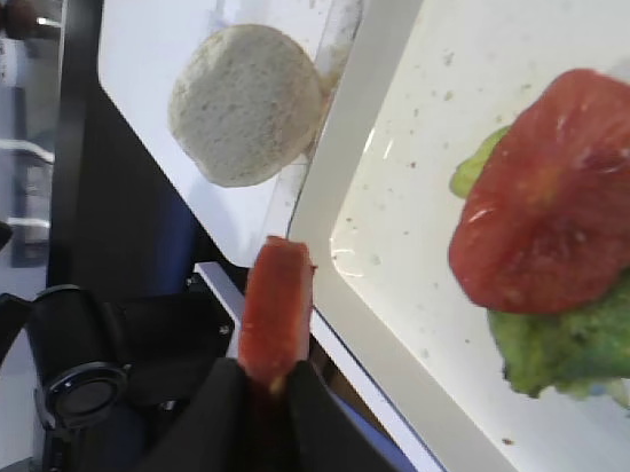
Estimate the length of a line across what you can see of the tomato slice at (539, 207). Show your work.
Real size ≈ 6.9 cm
Endpoints: (539, 100), (539, 313)
Size in the image = 313 - 100 = 213 px
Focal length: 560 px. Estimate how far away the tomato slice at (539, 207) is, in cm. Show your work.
Distance from the camera = focal length * real size / size in the image = 560 * 6.9 / 213 = 18.1 cm
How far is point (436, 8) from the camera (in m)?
0.251
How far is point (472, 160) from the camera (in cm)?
21.6
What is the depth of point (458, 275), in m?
0.199
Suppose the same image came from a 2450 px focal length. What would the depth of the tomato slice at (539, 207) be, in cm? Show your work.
Distance from the camera = focal length * real size / size in the image = 2450 * 6.9 / 213 = 79.4 cm
